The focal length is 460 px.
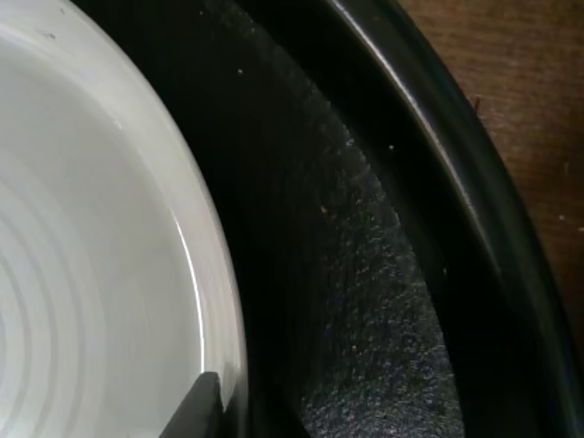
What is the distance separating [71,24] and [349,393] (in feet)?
0.353

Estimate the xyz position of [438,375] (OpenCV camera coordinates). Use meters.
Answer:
(0.031, 0.034, 0.103)

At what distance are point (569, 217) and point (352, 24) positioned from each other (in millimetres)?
63

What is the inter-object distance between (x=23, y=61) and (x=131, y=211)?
0.046 m

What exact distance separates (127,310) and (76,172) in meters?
0.036

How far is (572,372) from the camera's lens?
87 mm

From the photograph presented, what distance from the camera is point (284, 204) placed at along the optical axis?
10.5cm

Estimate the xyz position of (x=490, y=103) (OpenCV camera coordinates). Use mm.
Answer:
(43, -26, 108)

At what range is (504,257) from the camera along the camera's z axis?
0.087 metres

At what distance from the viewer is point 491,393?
3.78 inches

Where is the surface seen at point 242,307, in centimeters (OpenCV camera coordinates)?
(-1.2, 2.1, 10.6)

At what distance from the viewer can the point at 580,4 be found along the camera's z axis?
0.356 feet

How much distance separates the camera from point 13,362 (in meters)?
0.108

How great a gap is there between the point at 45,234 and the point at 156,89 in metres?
0.046

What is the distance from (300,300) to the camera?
4.13 inches

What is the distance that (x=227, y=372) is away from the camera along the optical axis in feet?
0.329

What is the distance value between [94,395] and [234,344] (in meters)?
0.040

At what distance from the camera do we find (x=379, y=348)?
4.10 inches
